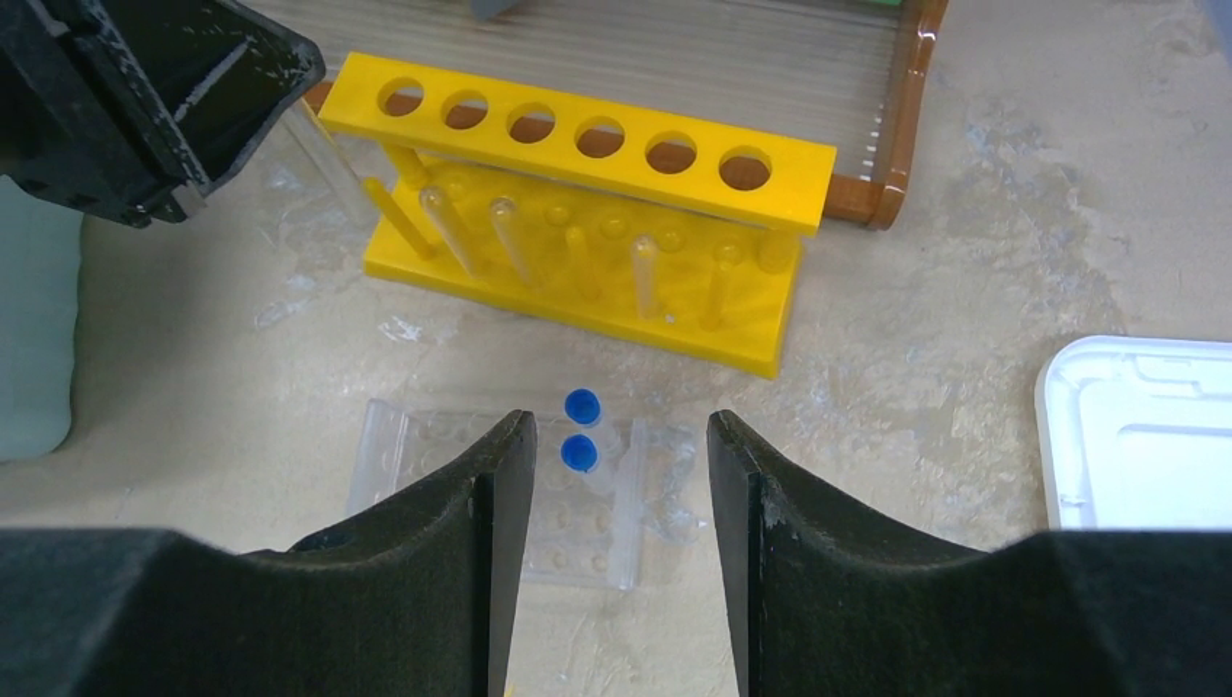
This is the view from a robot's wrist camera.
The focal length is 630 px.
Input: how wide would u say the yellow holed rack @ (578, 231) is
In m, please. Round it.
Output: 0.11
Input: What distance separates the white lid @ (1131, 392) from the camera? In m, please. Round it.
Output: 0.30
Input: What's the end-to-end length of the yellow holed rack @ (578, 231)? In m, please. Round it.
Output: 0.22
